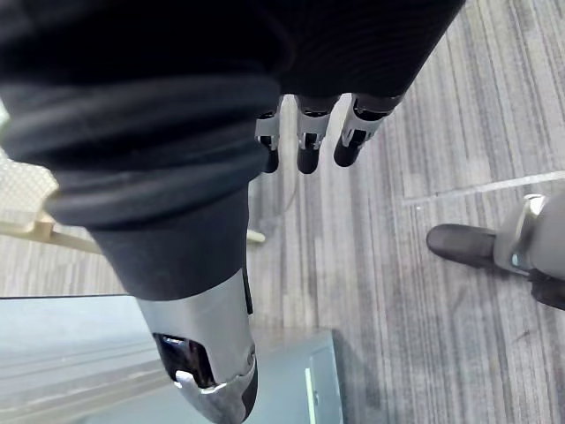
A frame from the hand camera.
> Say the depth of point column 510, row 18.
Point column 510, row 18 sits about 502 mm away.
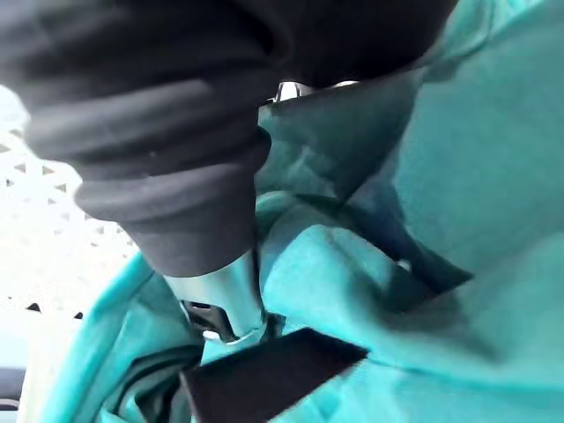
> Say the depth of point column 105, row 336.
Point column 105, row 336 sits about 92 mm away.
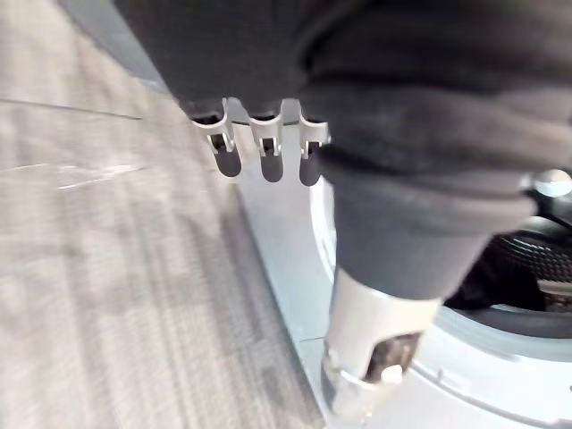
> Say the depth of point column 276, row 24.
Point column 276, row 24 sits about 46 mm away.
